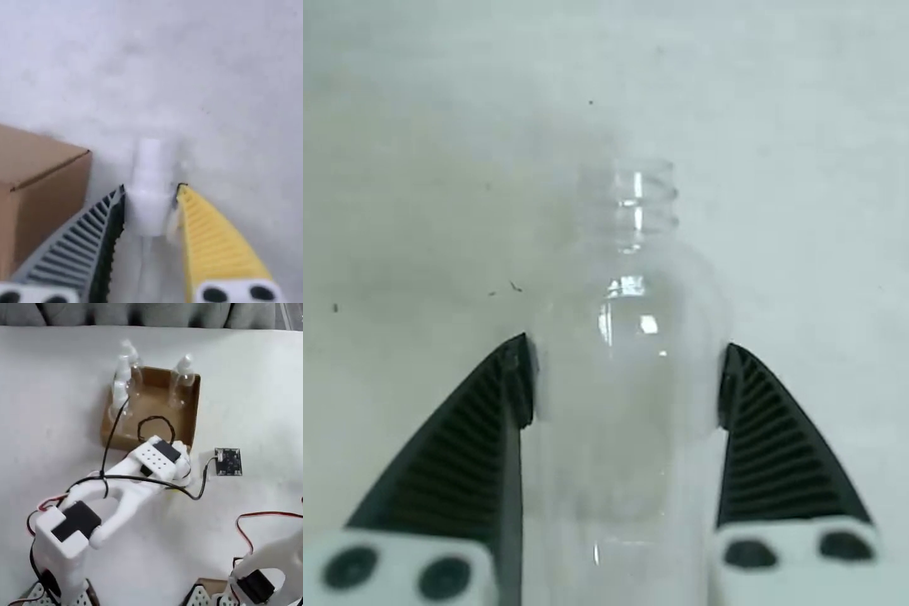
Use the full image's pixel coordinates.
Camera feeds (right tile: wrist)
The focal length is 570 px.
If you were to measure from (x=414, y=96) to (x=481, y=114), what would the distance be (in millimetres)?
15

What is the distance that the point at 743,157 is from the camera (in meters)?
0.133

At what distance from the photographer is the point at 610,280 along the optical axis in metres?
0.141

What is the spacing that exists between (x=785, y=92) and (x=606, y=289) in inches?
2.45

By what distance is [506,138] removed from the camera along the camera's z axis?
133 mm

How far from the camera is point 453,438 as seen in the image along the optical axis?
4.08 inches

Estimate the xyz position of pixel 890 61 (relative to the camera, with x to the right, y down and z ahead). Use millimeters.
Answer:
(65, -55, 126)

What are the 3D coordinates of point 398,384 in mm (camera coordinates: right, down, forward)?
(-54, 21, 154)

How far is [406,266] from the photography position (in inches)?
5.65

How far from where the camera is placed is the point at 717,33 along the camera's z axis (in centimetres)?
12.6

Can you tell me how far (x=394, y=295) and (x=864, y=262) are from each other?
0.387 feet

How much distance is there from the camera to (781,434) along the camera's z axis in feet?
0.336

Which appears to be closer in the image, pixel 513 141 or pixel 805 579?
pixel 805 579

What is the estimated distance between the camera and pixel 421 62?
12.9cm

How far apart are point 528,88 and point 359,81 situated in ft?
0.121

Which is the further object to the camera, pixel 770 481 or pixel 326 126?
pixel 326 126
